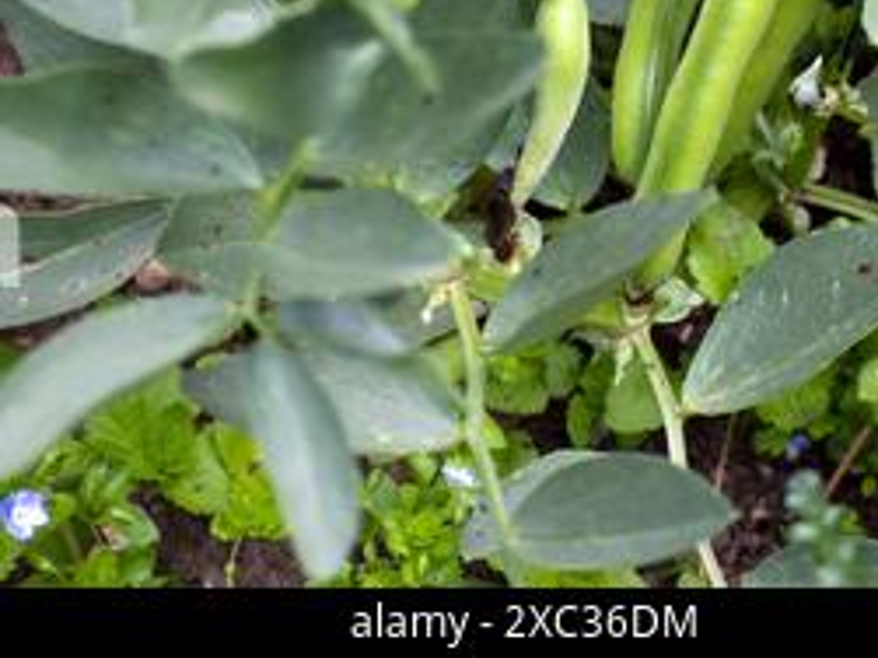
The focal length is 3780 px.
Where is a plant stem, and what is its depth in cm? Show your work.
Position in the image: (477, 411)
Endpoints: (456, 281), (508, 561)
Apparent size = √((508 - 456)² + (561 - 281)²) = 285 px
Real size ≈ 6.5 cm
Distance from the camera = focal length × real size / apparent size = 3780 × 6.5 / 285 = 86.2 cm
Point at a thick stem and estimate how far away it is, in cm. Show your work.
Position in the image: (673, 435)
Endpoints: (645, 334), (718, 586)
Apparent size = √((718 - 645)² + (586 - 334)²) = 262 px
Real size ≈ 6.5 cm
Distance from the camera = focal length × real size / apparent size = 3780 × 6.5 / 262 = 93.8 cm
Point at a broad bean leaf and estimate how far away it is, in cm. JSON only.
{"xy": [813, 309], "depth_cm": 91.0}
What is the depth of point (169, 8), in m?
0.759
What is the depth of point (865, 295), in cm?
90.4
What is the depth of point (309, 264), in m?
0.788
